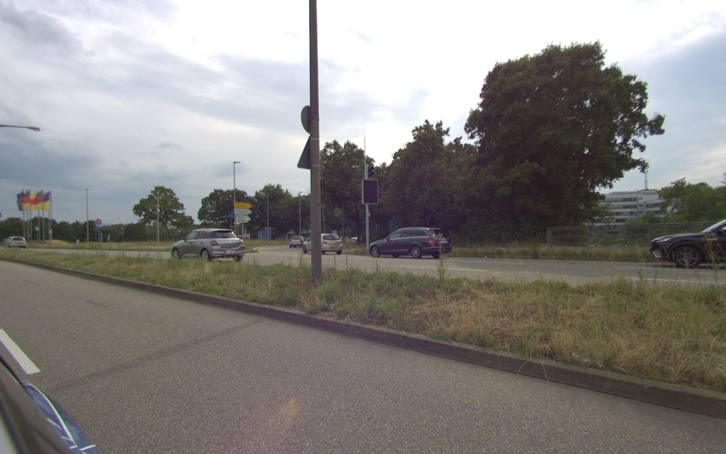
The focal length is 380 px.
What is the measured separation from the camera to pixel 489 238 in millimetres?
24343

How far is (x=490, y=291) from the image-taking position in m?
6.81

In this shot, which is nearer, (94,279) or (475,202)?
(94,279)

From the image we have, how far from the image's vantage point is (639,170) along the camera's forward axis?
21693 mm

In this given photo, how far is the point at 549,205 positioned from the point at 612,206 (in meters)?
6.79

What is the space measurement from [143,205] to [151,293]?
69.3 m

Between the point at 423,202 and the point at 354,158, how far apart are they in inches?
631

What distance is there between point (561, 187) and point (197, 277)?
23006 millimetres

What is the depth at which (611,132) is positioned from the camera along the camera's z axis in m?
21.2

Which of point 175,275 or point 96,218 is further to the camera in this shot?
point 96,218

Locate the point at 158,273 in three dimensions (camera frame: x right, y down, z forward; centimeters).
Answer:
(-624, 138, 1148)

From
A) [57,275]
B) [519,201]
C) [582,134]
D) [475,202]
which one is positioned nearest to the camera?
[57,275]

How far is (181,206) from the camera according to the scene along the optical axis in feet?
233

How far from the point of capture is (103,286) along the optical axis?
11.7 m

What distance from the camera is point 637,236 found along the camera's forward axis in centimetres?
1842

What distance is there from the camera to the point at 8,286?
40.6 ft

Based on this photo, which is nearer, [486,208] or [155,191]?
[486,208]

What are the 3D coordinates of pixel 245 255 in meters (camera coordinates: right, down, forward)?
(-4.68, 1.10, 15.01)

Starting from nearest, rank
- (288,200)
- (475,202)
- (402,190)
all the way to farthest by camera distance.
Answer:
1. (475,202)
2. (402,190)
3. (288,200)

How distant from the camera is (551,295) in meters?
5.49

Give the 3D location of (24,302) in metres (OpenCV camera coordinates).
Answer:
(-8.29, 1.80, 9.16)

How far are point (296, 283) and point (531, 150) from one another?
17801 millimetres

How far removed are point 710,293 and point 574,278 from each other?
4.34 m
